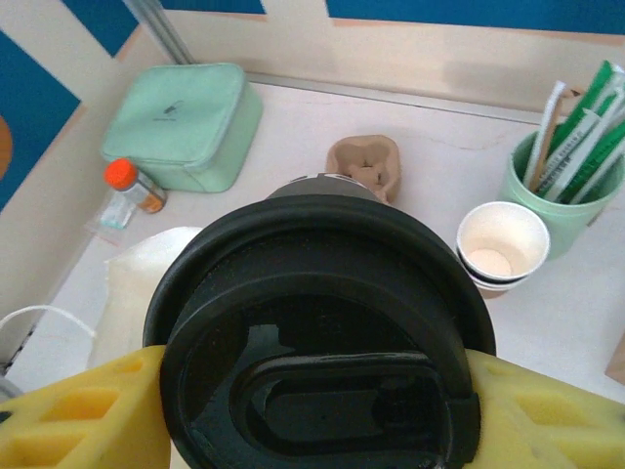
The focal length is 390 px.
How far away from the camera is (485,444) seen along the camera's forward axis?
0.08m

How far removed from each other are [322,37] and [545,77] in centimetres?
36.4

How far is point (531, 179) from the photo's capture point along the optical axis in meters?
0.44

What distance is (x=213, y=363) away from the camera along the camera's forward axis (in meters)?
0.08

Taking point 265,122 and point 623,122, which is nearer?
point 623,122

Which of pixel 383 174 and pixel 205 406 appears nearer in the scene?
pixel 205 406

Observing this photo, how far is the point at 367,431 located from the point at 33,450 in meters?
0.06

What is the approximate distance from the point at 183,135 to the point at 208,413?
640 mm

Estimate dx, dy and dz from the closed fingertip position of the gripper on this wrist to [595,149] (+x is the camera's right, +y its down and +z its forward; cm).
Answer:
(29.4, -12.1, 30.0)

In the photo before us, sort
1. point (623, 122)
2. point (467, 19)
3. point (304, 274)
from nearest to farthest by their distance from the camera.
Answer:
point (304, 274) < point (623, 122) < point (467, 19)

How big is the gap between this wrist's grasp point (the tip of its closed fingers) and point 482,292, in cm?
41.9

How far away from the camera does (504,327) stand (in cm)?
48.6

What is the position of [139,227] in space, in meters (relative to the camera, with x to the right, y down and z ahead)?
(-0.323, -0.014, 0.721)

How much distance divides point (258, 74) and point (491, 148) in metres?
0.51

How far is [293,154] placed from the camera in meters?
0.69

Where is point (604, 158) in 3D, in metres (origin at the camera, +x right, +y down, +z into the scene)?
(0.307, -0.079, 0.396)

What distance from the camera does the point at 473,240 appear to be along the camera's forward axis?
1.507ft

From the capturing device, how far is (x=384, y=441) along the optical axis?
8.3cm

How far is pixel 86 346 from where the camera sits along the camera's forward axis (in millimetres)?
644

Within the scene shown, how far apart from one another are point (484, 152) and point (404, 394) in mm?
595

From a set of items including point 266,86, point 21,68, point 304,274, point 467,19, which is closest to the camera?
point 304,274

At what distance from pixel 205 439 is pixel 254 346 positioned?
0.03 meters

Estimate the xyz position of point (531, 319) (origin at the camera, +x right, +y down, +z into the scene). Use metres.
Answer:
(0.280, 0.108, 0.481)

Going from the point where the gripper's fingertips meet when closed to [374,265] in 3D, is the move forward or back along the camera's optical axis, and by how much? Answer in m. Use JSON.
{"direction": "back", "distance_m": 0.018}

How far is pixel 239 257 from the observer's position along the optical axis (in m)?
0.08

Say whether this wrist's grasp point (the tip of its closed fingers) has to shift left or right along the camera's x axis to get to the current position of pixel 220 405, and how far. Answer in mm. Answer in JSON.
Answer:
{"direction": "left", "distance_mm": 21}

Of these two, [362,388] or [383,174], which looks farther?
[383,174]
